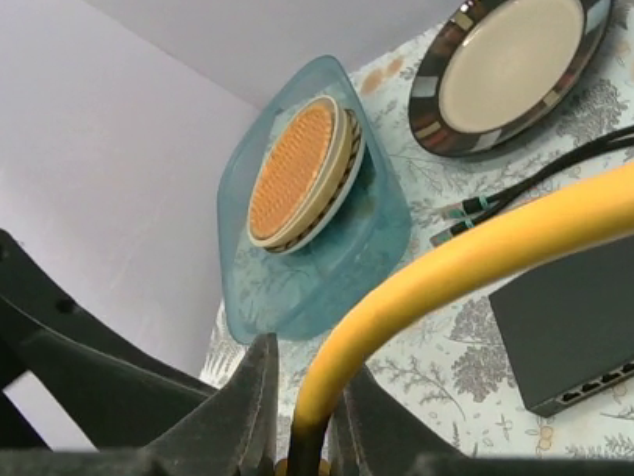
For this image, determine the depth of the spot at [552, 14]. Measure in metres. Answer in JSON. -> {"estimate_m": 0.579}
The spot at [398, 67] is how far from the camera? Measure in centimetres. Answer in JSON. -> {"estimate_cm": 77.3}
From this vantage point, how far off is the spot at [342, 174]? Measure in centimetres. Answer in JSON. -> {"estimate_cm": 68.9}
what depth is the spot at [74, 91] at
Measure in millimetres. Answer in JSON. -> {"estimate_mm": 853}
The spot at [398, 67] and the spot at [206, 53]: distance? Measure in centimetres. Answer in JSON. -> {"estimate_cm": 31.9}
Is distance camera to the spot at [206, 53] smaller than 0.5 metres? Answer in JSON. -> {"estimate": false}
